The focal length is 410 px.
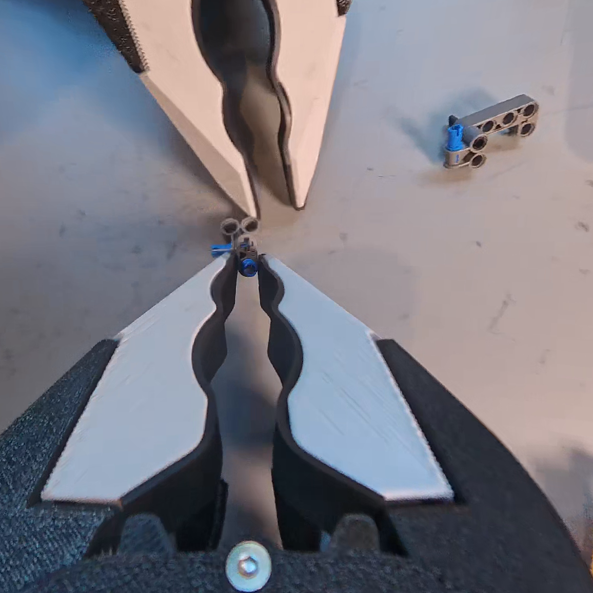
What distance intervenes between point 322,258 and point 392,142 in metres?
0.061

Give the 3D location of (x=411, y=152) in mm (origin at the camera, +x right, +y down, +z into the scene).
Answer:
(48, -61, 183)

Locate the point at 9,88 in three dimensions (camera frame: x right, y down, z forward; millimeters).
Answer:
(-132, -96, 177)

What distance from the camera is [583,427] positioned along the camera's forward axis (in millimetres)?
160

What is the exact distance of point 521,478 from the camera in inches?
2.77

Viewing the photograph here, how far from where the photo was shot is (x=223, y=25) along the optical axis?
0.192 m

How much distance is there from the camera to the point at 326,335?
0.322 ft

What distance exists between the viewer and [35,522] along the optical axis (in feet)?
0.183

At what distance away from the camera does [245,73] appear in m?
0.187

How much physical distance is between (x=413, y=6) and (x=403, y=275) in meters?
0.131

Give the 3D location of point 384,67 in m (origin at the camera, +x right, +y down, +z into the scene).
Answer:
(0.038, -0.103, 0.192)

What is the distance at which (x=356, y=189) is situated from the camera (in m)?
0.177

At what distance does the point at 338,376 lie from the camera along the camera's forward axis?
0.285 feet

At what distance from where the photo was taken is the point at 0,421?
0.144m
